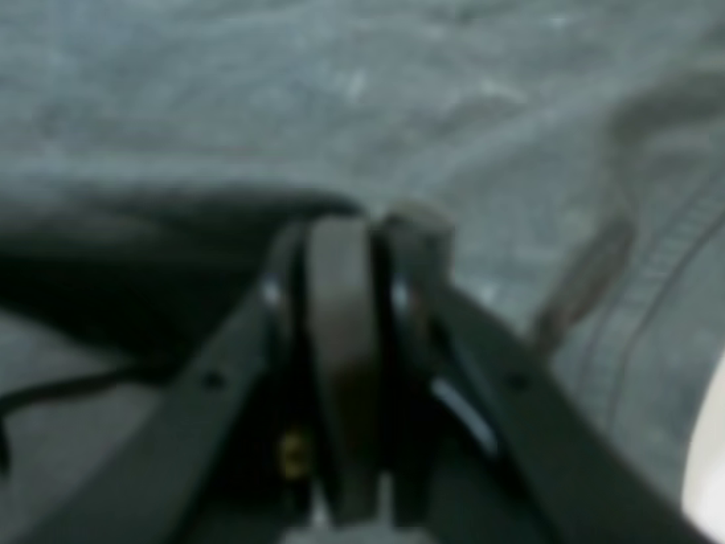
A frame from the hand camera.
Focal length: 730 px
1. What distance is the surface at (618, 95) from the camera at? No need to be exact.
It's about 7 inches away.
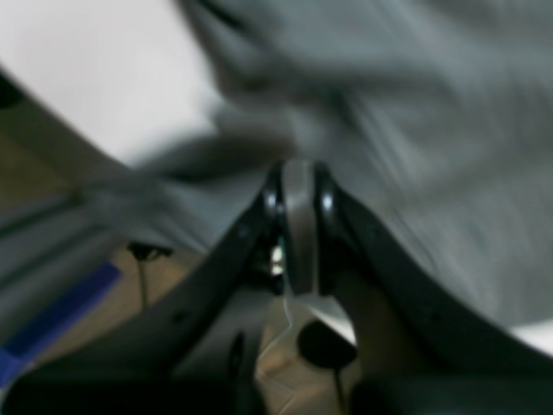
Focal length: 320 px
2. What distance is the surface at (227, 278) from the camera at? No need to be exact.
It's about 3 inches away.
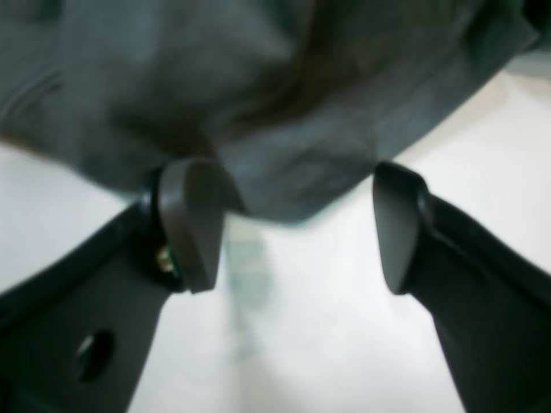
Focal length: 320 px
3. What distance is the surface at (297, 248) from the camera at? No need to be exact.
It's about 5 inches away.
